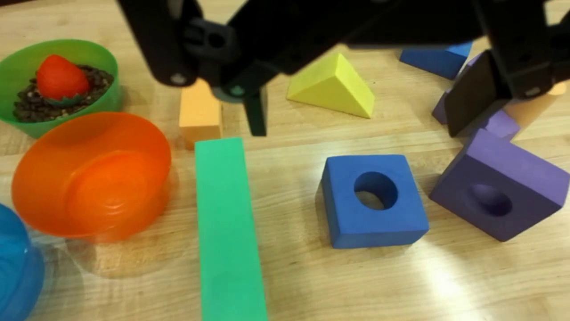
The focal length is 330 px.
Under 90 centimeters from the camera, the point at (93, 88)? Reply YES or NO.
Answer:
YES
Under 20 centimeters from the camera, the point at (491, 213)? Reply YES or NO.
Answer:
NO
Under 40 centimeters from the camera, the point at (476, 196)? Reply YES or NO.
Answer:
YES
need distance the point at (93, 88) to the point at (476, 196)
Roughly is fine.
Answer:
43 centimeters
